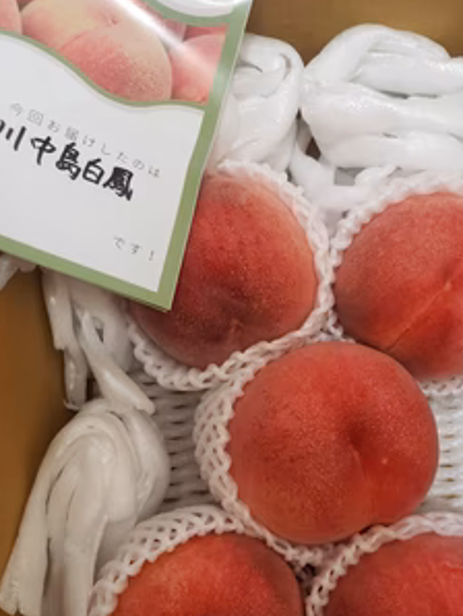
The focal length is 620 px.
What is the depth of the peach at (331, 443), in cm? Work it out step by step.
Edges: (227, 443), (437, 443)
Actual size ≈ 9.0 cm
Size in the image = 437 − 227 = 210 px
Depth = focal length × actual size ÷ size in the image = 620 × 9.0 ÷ 210 = 26.6 cm
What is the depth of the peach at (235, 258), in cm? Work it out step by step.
Edges: (274, 189), (175, 361)
Actual size ≈ 9.2 cm
Size in the image = √((274 − 175)² + (361 − 189)²) = 198 px
Depth = focal length × actual size ÷ size in the image = 620 × 9.2 ÷ 198 = 28.8 cm
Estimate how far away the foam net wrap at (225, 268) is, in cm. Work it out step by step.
Edges: (226, 166), (225, 380)
Actual size ≈ 10.2 cm
Size in the image = √((226 − 225)² + (380 − 166)²) = 214 px
Depth = focal length × actual size ÷ size in the image = 620 × 10.2 ÷ 214 = 29.6 cm
